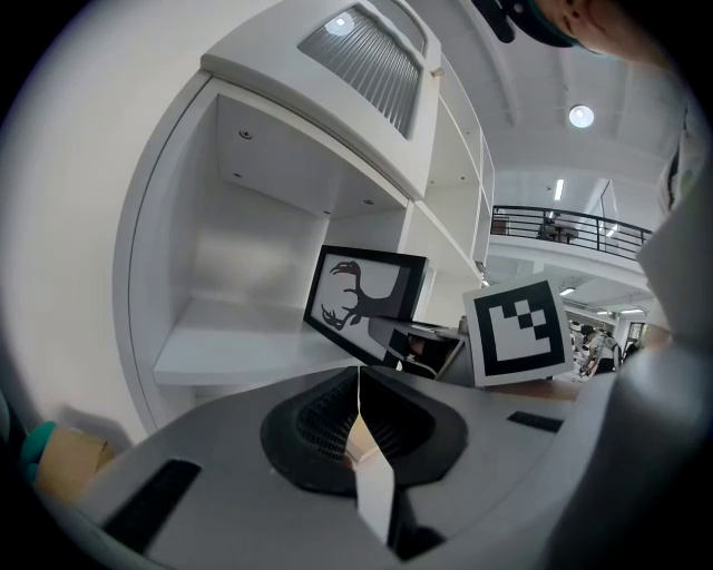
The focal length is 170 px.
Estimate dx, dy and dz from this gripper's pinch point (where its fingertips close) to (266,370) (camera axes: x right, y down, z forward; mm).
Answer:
(-99, 32, 34)

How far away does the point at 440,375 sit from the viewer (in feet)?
0.349

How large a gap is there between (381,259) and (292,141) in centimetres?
17.2

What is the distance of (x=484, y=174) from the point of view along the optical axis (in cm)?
70.3

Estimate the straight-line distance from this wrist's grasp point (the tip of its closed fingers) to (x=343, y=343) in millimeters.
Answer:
133

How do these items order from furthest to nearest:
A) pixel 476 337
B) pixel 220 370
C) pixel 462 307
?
pixel 462 307 → pixel 220 370 → pixel 476 337

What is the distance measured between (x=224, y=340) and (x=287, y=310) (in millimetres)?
196

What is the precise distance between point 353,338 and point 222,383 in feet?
0.535

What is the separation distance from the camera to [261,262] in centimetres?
32.6

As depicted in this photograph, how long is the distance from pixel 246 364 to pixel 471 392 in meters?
0.186

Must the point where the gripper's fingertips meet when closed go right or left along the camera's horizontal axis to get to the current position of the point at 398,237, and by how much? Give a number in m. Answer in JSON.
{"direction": "right", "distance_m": 0.051}

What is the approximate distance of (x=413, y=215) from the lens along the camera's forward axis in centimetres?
28.4

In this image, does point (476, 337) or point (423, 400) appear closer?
point (423, 400)

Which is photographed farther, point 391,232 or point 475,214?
point 475,214

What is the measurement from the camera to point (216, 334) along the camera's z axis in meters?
0.169

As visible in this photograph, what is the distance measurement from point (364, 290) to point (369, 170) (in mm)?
152

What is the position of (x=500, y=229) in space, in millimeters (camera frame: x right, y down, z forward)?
(4245, -1637, 3996)

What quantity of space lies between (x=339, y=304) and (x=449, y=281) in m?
0.763

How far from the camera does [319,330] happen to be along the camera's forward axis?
274 millimetres

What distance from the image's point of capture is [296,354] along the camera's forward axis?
192mm

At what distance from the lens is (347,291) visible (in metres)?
0.250

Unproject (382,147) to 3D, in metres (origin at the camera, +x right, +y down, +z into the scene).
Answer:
(0.027, -0.156, 0.158)

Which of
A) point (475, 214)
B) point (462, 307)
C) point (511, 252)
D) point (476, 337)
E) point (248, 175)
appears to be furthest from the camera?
point (511, 252)

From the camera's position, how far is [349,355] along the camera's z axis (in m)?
0.224

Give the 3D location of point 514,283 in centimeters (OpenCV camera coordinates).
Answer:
(9.6, -0.1, 8.2)

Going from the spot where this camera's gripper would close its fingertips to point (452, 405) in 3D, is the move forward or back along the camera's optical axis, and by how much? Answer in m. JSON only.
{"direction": "back", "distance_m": 0.053}

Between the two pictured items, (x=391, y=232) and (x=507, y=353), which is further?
(x=391, y=232)
